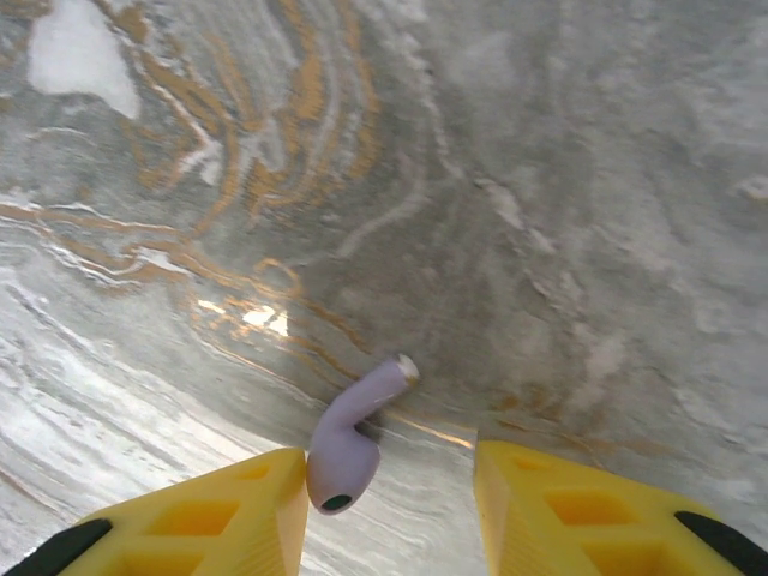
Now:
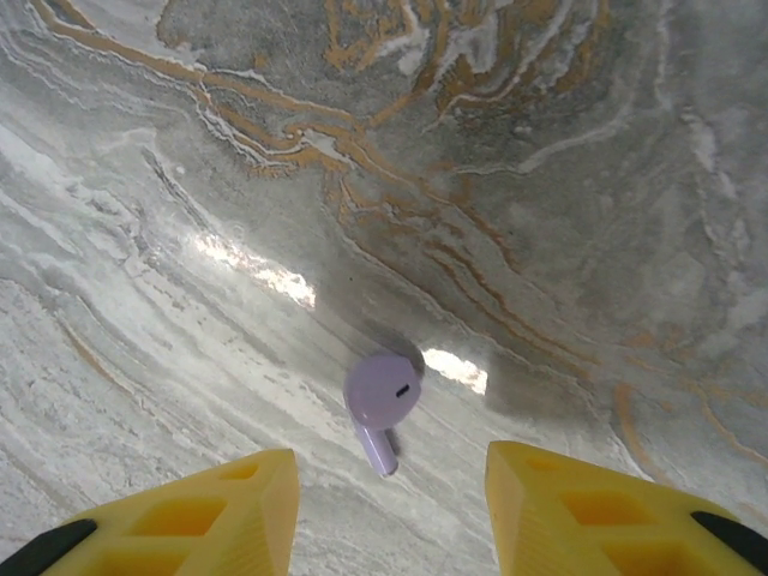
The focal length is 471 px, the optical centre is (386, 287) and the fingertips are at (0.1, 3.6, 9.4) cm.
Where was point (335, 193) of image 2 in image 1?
[182, 302]
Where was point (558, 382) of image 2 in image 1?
[442, 454]
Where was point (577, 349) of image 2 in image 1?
[450, 420]
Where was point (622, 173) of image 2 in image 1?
[436, 244]
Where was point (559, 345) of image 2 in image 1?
[431, 417]
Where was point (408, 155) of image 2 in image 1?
[235, 257]
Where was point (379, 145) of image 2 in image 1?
[207, 252]
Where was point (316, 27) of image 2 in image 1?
[122, 155]
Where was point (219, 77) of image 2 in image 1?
[53, 212]
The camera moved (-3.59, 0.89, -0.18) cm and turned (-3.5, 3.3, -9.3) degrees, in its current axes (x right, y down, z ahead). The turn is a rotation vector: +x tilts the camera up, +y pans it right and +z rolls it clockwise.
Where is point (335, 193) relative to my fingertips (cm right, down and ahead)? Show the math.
Same point in image 1: (182, 302)
Lens distortion: small
Without the rotation = (182, 302) rotated by (3.5, -3.3, 9.3) degrees = (151, 237)
Parallax in x = 151 - 335 = -184 px
Pixels from centre = 151 - 386 = -235 px
Depth = (focal length * move right - pixels from centre * move ahead) / parallax = (471 * (-3.59) - (-235) * (-0.18)) / (-184) = (-1690.89 - 42.3) / (-184) = -1733.19 / (-184) = 9.4 cm
Right of the camera = (x - centre x) * depth / focal length = (335 - 386) * 9.4 / 471 = -1.0 cm
Down from the camera = (y - centre y) * depth / focal length = (193 - 287) * 9.4 / 471 = -1.9 cm
Offset = (right, down, depth) - fingertips = (-1.0, -1.9, 9.4) - (0.1, 3.6, 9.4) = (-1.1, -5.5, 0.0) cm
Is that point where the fingertips would close? no
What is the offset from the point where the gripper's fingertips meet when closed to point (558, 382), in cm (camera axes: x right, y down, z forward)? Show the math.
Same point in image 1: (442, 454)
Lens distortion: small
Without the rotation = (442, 454) rotated by (3.5, -3.3, 9.3) degrees = (389, 426)
Parallax in x = 389 - 558 = -169 px
Pixels from centre = 389 - 386 = 3 px
Depth = (focal length * move right - pixels from centre * move ahead) / parallax = (471 * (-3.59) - 3 * (-0.18)) / (-169) = (-1690.89 - (-0.54)) / (-169) = -1690.35 / (-169) = 10.0 cm
Right of the camera = (x - centre x) * depth / focal length = (558 - 386) * 10.0 / 471 = 3.7 cm
Down from the camera = (y - centre y) * depth / focal length = (382 - 287) * 10.0 / 471 = 2.0 cm
Offset = (right, down, depth) - fingertips = (3.7, 2.0, 10.0) - (0.1, 3.6, 9.4) = (3.6, -1.6, 0.6) cm
Is that point where the fingertips would close? maybe
